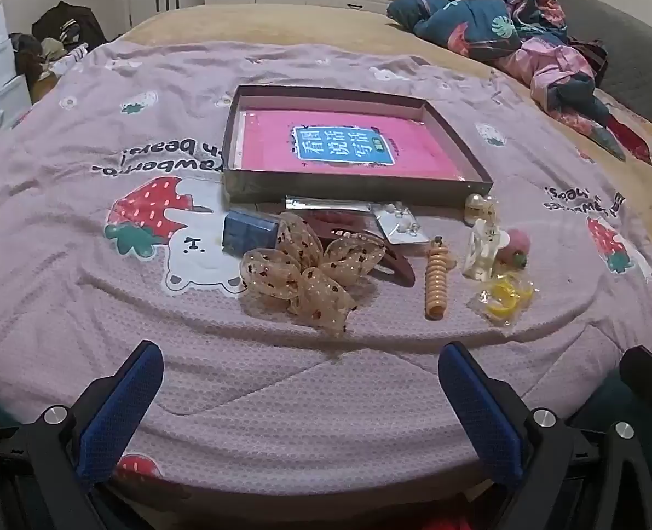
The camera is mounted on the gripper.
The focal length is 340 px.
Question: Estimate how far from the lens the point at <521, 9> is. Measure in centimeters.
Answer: Approximately 86 cm.

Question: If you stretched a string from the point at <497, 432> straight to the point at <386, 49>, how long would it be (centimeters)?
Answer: Around 105 cm, point to point.

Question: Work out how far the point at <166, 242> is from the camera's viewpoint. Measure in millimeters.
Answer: About 271 mm.

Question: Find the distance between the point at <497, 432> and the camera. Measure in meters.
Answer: I'd estimate 0.07 m.

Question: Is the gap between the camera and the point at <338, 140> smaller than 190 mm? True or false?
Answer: false

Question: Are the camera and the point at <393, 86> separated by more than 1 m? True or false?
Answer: false

